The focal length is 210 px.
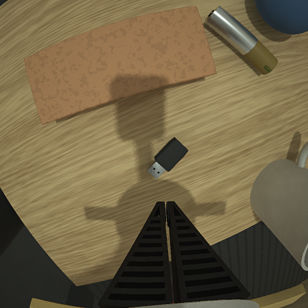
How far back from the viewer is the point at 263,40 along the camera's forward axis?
15.9cm

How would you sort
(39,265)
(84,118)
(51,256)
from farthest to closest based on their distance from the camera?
(39,265) > (51,256) > (84,118)

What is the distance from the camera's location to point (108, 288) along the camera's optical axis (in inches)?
2.94

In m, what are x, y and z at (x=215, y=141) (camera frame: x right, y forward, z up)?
(0.057, 0.183, 0.011)

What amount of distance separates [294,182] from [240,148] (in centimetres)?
6.1

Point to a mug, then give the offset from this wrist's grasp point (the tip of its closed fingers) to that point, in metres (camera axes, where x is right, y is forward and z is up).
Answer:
(307, 205), offset (0.109, -0.014, -0.003)

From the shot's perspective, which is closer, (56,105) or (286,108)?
(56,105)

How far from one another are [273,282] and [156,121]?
1.078ft

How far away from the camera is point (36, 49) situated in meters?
0.15

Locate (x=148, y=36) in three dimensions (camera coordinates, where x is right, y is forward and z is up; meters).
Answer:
(-0.004, 0.125, 0.080)

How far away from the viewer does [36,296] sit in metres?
1.27

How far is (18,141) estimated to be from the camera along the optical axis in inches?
6.67

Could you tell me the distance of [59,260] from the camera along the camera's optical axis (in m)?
0.21

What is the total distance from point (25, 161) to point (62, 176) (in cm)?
4.2

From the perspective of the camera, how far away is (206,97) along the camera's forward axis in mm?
172

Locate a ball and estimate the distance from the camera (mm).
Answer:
[289,14], 110 mm

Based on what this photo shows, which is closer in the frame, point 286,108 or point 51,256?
point 286,108

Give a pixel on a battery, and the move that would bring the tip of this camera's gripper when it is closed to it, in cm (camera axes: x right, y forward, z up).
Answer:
(242,40), offset (6.4, 0.2, 12.8)

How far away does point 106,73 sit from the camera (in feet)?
0.43

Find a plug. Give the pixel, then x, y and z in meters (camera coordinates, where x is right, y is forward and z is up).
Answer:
[167,158], at (0.012, 0.175, -0.004)

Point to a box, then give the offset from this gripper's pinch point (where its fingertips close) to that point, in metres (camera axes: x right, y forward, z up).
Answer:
[119, 61], offset (-0.031, -0.010, 0.098)

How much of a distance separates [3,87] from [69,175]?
11.0 centimetres
